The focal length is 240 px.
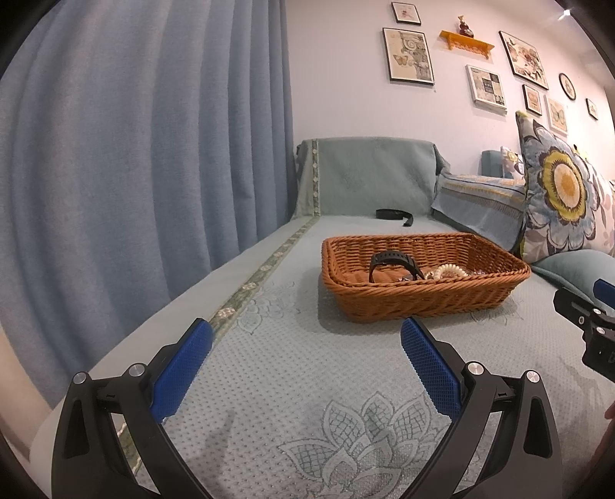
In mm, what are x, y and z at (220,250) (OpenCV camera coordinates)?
(-265, -12, 689)

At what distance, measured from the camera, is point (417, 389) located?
0.16m

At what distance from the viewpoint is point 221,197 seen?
65.8cm

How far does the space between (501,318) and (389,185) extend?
105.2 centimetres

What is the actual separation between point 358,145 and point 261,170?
1.983ft

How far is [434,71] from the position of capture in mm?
1029

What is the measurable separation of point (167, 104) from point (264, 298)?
489 millimetres

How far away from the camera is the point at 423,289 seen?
21.2 cm

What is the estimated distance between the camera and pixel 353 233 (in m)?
0.73

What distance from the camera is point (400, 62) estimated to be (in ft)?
3.44

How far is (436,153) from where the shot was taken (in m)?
1.14

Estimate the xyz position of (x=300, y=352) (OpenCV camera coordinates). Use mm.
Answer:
(-6, 98, 222)

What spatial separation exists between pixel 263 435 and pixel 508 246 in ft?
2.25

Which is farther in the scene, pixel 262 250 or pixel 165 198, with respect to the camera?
pixel 262 250

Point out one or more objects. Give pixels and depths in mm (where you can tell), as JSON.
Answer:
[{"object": "black watch band", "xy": [392, 259]}, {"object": "cream coiled bracelet", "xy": [450, 271]}, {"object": "blue curtain", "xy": [135, 154], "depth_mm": 330}, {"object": "black strap", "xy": [394, 214], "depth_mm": 1062}, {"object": "brown wicker basket", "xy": [423, 298], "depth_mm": 231}]

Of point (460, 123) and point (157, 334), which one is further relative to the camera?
point (460, 123)

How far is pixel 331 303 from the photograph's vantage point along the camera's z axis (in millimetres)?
315

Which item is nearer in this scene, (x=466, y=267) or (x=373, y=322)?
(x=373, y=322)
